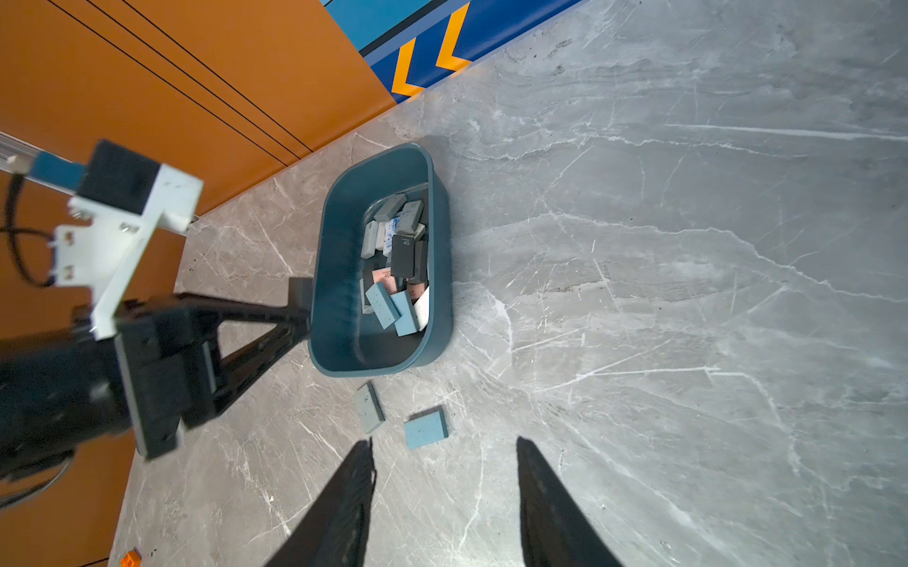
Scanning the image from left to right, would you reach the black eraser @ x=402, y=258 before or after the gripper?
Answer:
Before
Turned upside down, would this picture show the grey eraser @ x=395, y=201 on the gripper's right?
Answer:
Yes
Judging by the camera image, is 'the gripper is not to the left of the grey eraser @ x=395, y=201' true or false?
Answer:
True
